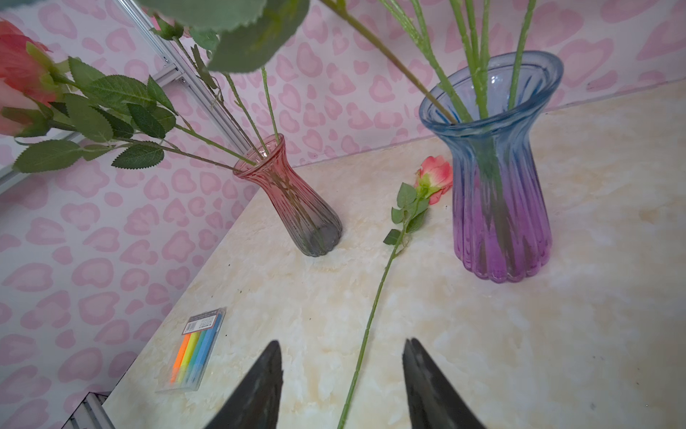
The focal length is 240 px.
Tell me the distance between the camera and the surface at <155, 96>. Answer in mm.
About 293 millimetres

Estimate depth: the surface at <554, 186>. Answer in mm.
About 354 millimetres

So how far away from us is the surface at <512, 402> in this picture in mm?
About 234 millimetres

How far off is the surface at <383, 241> from whoever took this picture in mm?
About 430 millimetres

Find the real distance, not the image one, between the surface at <383, 241> and the surface at <155, 96>. Answer in mm.
About 375 millimetres

